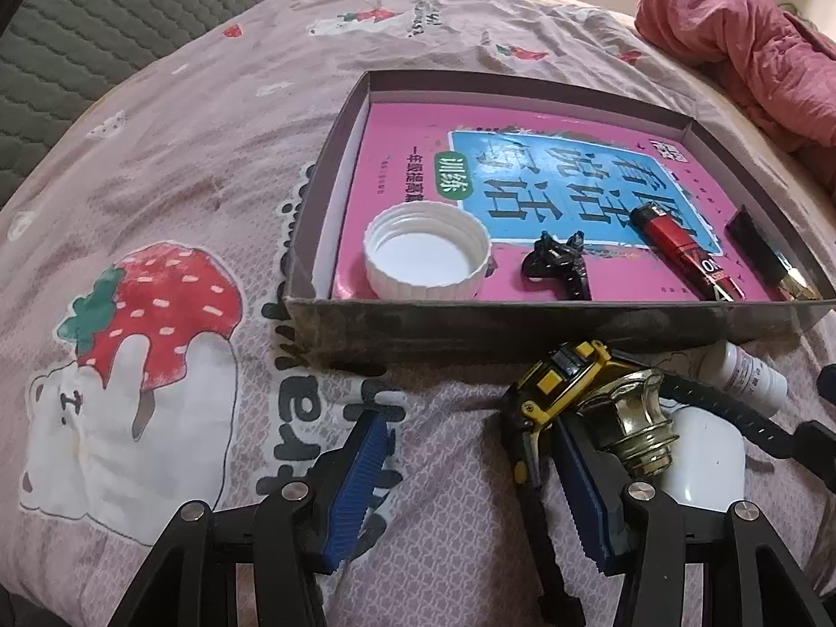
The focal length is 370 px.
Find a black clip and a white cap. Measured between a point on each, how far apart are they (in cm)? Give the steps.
Black clip: at (558, 265), depth ≈ 15.0 cm
White cap: at (426, 255), depth ≈ 14.5 cm
Offset across the image ≈ 5.4 cm
Depth offset = 15.0 - 14.5 = 0.5 cm
Straight-line distance = sqrt(offset across the image^2 + depth offset^2) = sqrt(5.4^2 + 0.5^2) = 5.4 cm
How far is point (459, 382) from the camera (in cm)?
13.5
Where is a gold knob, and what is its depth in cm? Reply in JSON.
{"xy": [634, 422], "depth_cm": 11.0}
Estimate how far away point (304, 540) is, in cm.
6.4
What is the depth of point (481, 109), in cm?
25.7
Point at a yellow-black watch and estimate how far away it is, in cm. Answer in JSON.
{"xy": [562, 379], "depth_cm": 11.5}
